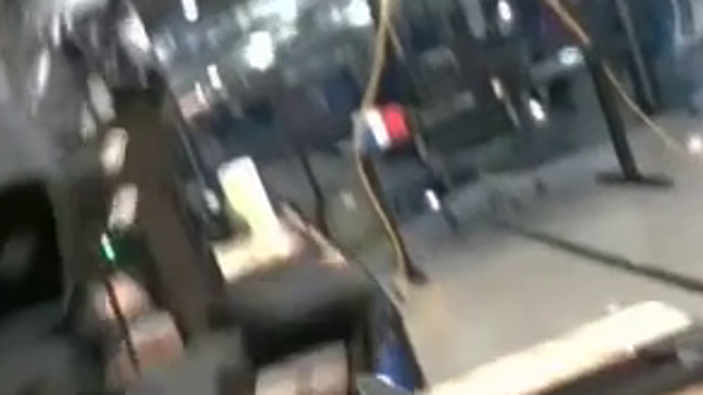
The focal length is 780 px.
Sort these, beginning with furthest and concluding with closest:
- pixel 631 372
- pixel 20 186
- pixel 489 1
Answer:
pixel 489 1, pixel 631 372, pixel 20 186

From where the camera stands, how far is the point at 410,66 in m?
4.624

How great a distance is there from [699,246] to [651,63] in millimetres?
1848

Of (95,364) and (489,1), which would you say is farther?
(489,1)

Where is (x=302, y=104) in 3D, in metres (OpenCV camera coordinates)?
(-0.294, -0.514, 4.502)

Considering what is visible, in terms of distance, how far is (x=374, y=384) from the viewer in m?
0.103

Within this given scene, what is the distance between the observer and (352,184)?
4467 mm

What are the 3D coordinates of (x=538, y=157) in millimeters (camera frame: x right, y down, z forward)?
(1013, -208, 4725)

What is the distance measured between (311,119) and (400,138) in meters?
0.512

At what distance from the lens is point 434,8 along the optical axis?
183.05 inches

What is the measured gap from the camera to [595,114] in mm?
4777

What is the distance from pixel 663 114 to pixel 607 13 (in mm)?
645

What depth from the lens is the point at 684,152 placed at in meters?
4.676

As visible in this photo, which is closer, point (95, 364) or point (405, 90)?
point (95, 364)

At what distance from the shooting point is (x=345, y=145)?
4508 millimetres

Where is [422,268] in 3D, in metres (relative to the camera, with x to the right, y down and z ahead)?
(0.358, 0.383, 4.295)

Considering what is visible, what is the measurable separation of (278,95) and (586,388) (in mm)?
3916

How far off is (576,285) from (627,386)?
271.9 centimetres

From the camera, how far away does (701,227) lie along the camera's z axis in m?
3.478

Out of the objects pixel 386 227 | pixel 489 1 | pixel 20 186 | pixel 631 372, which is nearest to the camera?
pixel 20 186

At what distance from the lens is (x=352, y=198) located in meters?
4.343

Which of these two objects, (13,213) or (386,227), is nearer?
(13,213)

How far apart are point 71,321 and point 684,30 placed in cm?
510.9
